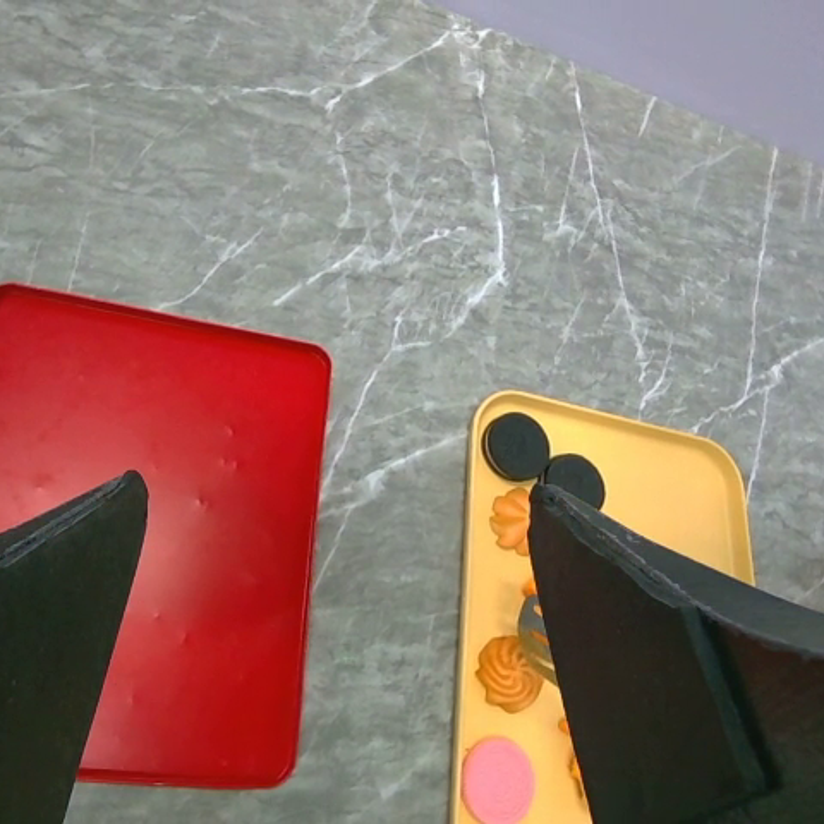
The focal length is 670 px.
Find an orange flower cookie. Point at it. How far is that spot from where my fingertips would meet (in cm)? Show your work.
Where the fingertips would meet: pixel (334, 496), depth ≈ 14.9 cm
Orange flower cookie: pixel (510, 682), depth ≈ 38.3 cm
Ahead = object depth - fingertip depth = 38.3 - 14.9 = 23.4 cm
Right of the fingertips ≈ 9.1 cm
Down from the fingertips ≈ 13.5 cm
Distance = √(ahead² + right² + down²) = √(23.4² + 9.1² + 13.5²) = 28.5 cm
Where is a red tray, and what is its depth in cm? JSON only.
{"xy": [79, 390], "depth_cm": 37.6}
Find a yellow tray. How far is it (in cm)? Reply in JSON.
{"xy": [670, 481], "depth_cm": 48.2}
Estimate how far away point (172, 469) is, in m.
0.377
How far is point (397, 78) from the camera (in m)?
0.538
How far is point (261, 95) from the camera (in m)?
0.489
